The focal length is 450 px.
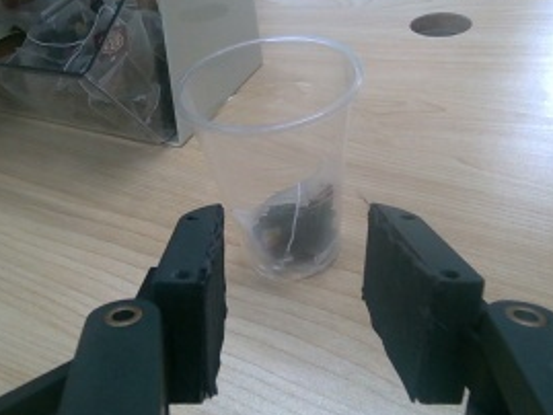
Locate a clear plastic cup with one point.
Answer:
(282, 132)

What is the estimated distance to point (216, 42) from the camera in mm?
316

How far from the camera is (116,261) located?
0.236 meters

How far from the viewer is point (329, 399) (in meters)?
0.171

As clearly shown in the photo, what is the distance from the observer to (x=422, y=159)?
265 millimetres

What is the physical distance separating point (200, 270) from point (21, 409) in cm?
3.3

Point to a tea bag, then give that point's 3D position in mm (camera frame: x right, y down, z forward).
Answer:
[297,224], at (8, 7, 185)

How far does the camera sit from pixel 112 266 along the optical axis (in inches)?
9.24

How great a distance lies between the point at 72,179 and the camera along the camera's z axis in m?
0.296

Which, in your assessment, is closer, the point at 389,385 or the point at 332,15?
the point at 389,385

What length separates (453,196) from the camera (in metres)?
0.241

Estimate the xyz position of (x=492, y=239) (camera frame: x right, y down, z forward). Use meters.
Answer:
(0.103, 0.015, 0.216)

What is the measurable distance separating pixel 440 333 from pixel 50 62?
29.9 centimetres

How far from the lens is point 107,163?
0.305 m

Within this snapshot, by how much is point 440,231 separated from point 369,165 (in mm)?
63

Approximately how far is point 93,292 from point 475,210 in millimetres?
199

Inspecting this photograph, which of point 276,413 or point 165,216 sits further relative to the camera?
point 165,216

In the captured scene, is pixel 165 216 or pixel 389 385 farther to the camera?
pixel 165 216

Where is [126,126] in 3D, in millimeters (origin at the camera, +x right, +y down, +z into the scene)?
(-101, -55, 298)
